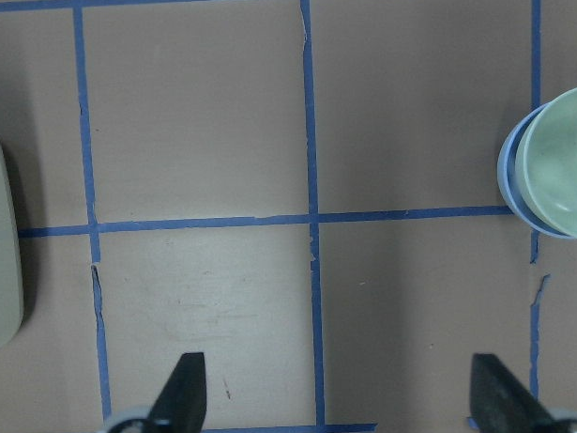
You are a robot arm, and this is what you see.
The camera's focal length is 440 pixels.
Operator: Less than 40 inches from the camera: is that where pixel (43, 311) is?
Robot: Yes
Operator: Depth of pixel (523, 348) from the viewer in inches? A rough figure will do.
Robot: 19
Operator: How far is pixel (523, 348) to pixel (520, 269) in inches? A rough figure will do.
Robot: 4
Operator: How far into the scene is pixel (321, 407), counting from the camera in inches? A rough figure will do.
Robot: 20
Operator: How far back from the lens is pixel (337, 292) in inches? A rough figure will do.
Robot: 19
